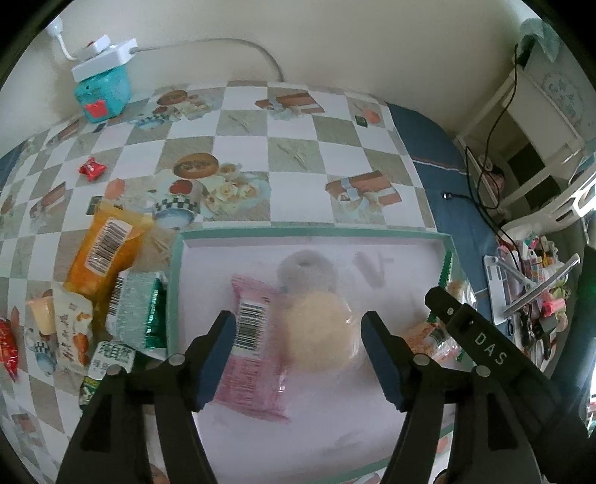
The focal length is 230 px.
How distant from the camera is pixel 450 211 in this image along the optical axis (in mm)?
291

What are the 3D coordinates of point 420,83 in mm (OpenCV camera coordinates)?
(251, -350, 315)

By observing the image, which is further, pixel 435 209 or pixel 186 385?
pixel 435 209

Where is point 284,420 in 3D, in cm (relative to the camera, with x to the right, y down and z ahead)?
(-1.0, 12.2, 13.8)

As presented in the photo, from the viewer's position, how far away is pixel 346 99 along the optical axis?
317 millimetres

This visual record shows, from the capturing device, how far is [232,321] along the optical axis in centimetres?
10.5

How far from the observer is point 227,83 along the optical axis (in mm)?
285

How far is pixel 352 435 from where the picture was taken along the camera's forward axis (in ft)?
0.53

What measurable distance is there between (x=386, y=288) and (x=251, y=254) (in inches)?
5.46

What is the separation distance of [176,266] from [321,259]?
130 millimetres

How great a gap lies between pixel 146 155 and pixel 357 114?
1.052ft

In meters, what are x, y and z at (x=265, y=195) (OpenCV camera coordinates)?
(-0.033, -0.062, 0.229)

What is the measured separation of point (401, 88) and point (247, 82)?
0.30 meters

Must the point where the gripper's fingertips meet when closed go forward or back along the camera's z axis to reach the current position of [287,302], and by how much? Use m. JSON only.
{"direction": "forward", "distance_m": 0.036}

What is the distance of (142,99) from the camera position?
0.25 metres

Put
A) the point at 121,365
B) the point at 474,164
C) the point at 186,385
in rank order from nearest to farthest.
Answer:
1. the point at 186,385
2. the point at 121,365
3. the point at 474,164

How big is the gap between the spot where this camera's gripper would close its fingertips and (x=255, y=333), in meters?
0.04

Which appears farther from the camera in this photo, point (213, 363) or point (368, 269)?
point (368, 269)

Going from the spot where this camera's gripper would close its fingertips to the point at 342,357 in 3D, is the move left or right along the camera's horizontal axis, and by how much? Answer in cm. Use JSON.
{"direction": "right", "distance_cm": 3.3}

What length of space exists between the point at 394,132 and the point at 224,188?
0.30 metres

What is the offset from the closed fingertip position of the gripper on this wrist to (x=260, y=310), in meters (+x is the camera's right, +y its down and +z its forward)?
(-0.025, 0.003, 0.024)

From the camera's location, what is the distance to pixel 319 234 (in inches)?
8.06

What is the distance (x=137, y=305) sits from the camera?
0.447 ft

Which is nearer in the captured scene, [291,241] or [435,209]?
[291,241]

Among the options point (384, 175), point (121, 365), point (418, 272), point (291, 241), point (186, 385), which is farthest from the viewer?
point (384, 175)

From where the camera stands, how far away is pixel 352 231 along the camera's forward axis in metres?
0.21

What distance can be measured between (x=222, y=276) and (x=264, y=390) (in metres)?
0.10
